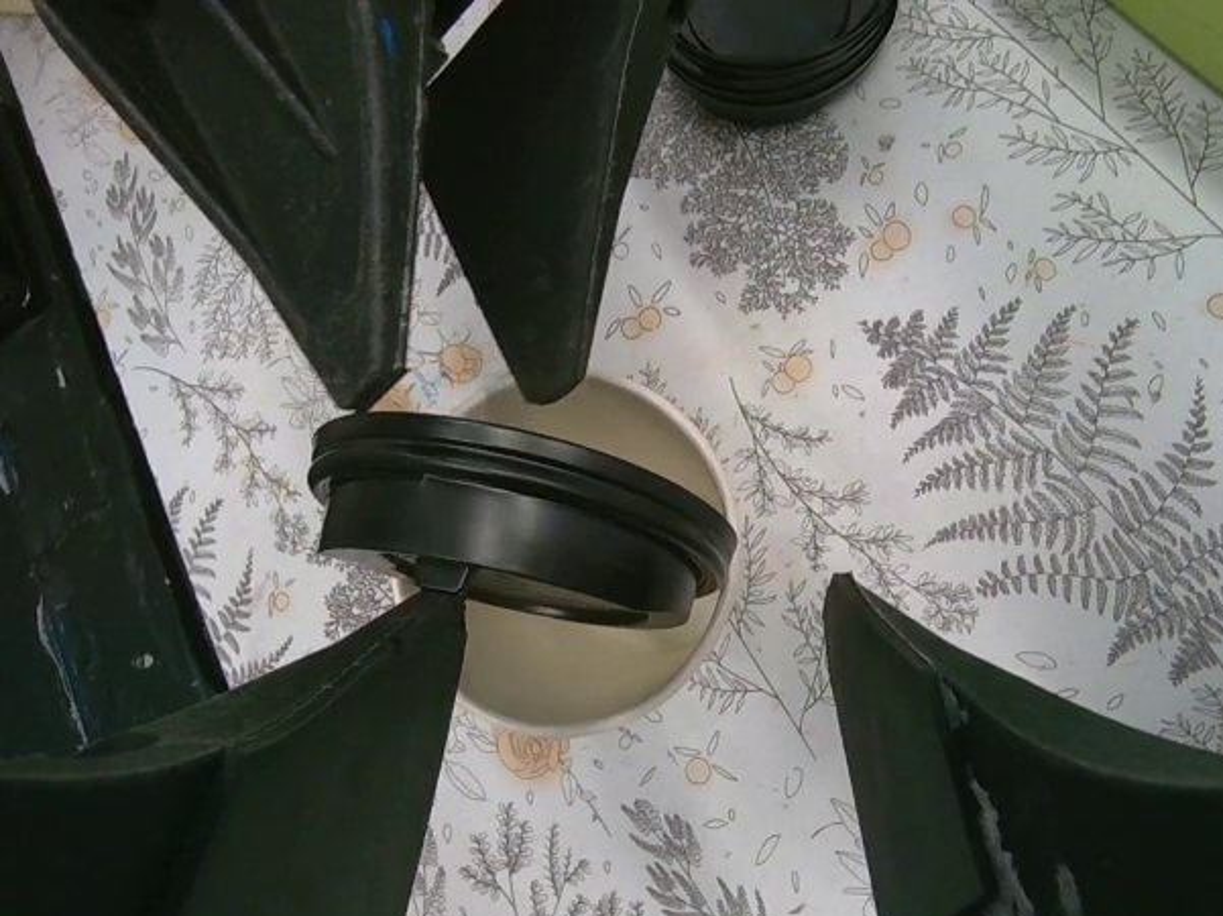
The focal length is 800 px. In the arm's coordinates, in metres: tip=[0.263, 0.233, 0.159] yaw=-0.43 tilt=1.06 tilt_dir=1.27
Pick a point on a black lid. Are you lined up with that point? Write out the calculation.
Black lid: pixel (536, 524)
Spot straight below the gripper: (644, 600)
Gap right in the picture ≈ -0.012 m
Gap up in the picture ≈ 0.012 m
Picture right, in the arm's axes = (cos(yaw), sin(yaw)) = (cos(-0.43), sin(-0.43)) = (0.909, -0.417)
Picture up, in the arm's axes = (-sin(yaw), cos(yaw)) = (0.417, 0.909)
Move = gap right × picture right + gap up × picture up = -0.012 × (0.909, -0.417) + 0.012 × (0.417, 0.909) = (-0.006, 0.016) m
Goal = tip + move = (0.263, 0.233) + (-0.006, 0.016) = (0.257, 0.249) m
Distance to move = √((-0.006)² + 0.016²) = 0.017 m
Lined up (within 0.02 m)? 0.017 < 0.02, so yes
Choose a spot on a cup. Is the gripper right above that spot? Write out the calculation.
Cup: pixel (544, 676)
Spot straight below the gripper: (644, 600)
Gap right in the picture ≈ -0.039 m
Gap up in the picture ≈ -0.017 m
Picture right, in the arm's axes = (cos(yaw), sin(yaw)) = (cos(-0.43), sin(-0.43)) = (0.909, -0.417)
Picture up, in the arm's axes = (-sin(yaw), cos(yaw)) = (0.417, 0.909)
Move = gap right × picture right + gap up × picture up = -0.039 × (0.909, -0.417) + (-0.017) × (0.417, 0.909) = (-0.043, 0.001) m
Goal = tip + move = (0.263, 0.233) + (-0.043, 0.001) = (0.220, 0.234) m
Distance to move = √((-0.043)² + 0.001²) = 0.043 m
Lined up (within 0.02 m)? 0.043 ≥ 0.02, so no
